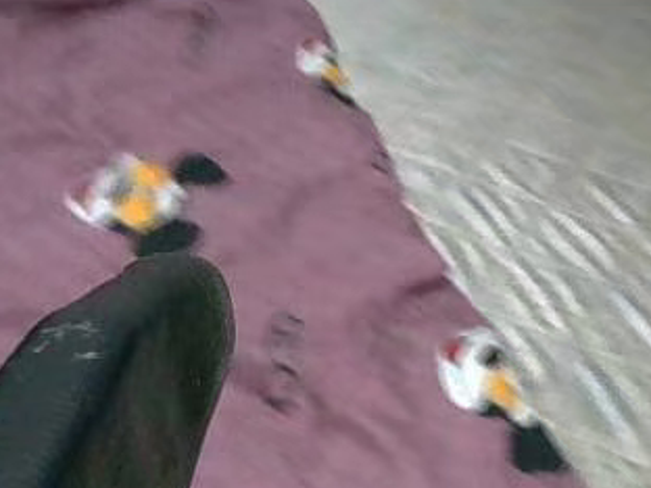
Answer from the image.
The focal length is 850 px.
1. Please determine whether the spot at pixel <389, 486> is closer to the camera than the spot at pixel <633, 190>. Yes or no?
yes
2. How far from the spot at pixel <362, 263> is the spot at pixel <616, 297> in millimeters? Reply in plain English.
The segment joining the spot at pixel <616, 297> and the spot at pixel <362, 263> has a length of 224 millimeters.
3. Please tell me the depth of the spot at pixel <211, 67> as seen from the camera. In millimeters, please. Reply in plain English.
The distance between the lens and the spot at pixel <211, 67> is 903 millimeters.
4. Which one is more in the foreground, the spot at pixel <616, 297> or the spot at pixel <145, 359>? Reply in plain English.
Between the spot at pixel <616, 297> and the spot at pixel <145, 359>, the one more in the foreground is the spot at pixel <145, 359>.
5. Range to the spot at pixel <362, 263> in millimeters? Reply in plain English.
The spot at pixel <362, 263> sits 666 millimeters from the camera.
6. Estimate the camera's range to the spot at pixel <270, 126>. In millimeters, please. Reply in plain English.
From the lens, the spot at pixel <270, 126> is about 827 millimeters away.
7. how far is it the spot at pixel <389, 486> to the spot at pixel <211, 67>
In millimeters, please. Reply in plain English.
A straight line from the spot at pixel <389, 486> to the spot at pixel <211, 67> would be 538 millimeters long.
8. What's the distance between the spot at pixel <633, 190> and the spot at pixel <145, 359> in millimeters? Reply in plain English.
A straight line from the spot at pixel <633, 190> to the spot at pixel <145, 359> would be 833 millimeters long.
